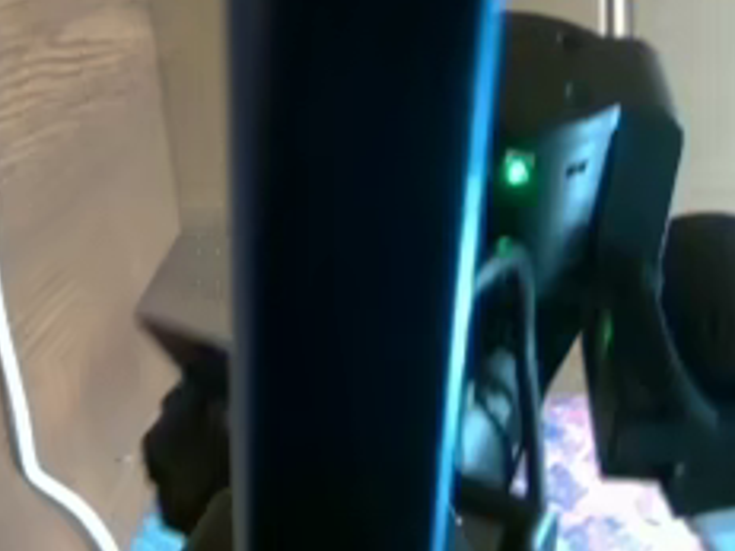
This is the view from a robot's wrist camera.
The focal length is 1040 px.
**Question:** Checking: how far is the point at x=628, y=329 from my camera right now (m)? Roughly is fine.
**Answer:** 0.30 m.

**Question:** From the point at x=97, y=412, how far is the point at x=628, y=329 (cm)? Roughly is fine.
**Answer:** 57 cm.

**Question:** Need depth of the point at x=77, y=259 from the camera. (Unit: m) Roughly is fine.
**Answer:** 0.76 m.

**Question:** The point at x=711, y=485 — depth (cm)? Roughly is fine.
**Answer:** 31 cm.

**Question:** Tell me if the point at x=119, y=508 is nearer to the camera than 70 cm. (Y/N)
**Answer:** N.

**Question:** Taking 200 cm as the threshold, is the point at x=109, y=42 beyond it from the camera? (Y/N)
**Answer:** N.

